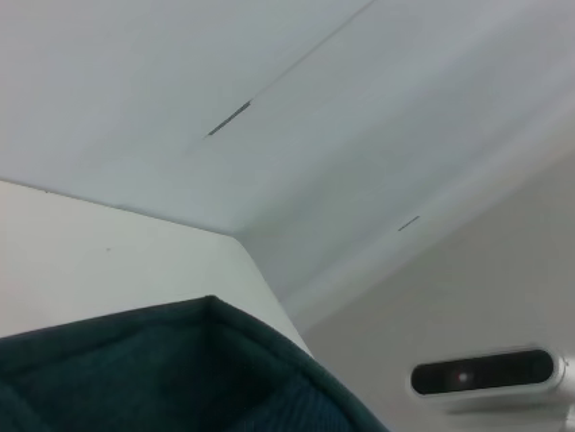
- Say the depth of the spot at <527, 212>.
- It's about 1401 mm away.
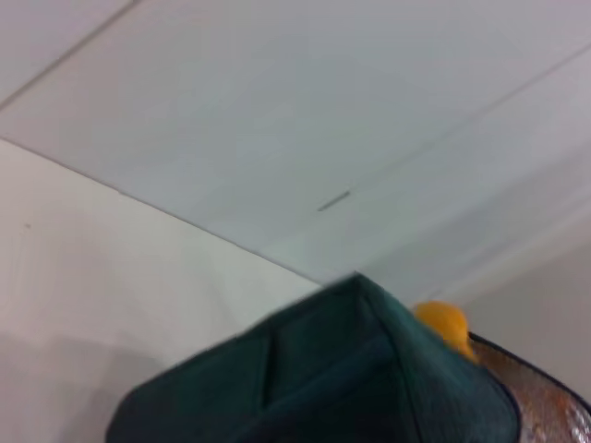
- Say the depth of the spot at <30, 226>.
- It's about 357 mm away.
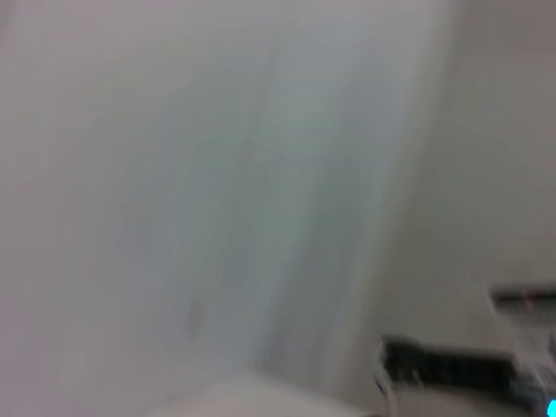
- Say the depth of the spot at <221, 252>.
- It's about 674 mm away.
